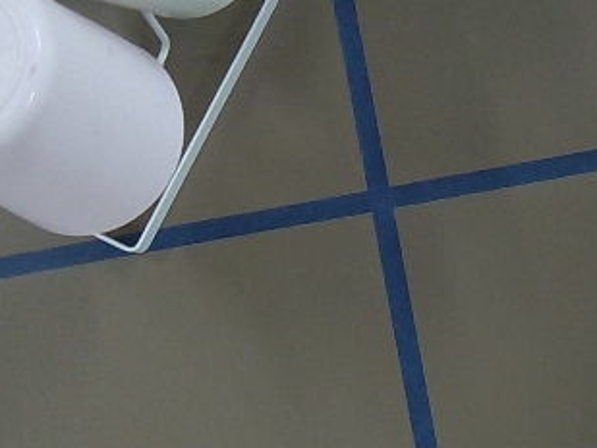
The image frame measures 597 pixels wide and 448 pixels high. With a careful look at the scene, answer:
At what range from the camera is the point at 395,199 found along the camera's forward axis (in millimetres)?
406

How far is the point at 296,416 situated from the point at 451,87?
16.4cm

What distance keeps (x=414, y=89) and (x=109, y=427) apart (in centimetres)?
20.6

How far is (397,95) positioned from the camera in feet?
1.344

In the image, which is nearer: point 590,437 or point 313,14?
point 590,437

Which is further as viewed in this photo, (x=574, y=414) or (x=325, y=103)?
(x=325, y=103)

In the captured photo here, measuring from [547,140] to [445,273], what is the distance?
0.249ft

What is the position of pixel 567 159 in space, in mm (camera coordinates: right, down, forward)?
(121, -29, 399)

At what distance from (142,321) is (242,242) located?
5.8 cm

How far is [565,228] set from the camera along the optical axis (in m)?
0.396

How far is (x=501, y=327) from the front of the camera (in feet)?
1.297

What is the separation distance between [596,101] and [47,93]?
0.812 ft

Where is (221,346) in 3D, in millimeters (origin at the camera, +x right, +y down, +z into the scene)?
(-35, 56, 408)

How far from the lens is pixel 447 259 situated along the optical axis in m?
0.401

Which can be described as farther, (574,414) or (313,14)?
(313,14)

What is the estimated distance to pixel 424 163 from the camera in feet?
1.331

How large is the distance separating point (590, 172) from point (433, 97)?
0.078 meters

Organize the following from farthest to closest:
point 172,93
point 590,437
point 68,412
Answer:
point 68,412 > point 590,437 > point 172,93

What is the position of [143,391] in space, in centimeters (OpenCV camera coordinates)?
(-7.0, 7.6, 41.0)

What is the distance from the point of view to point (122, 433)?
1.342 feet

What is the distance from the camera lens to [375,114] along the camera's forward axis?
16.15 inches

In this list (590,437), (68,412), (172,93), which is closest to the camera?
(172,93)

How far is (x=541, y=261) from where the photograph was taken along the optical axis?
396 millimetres
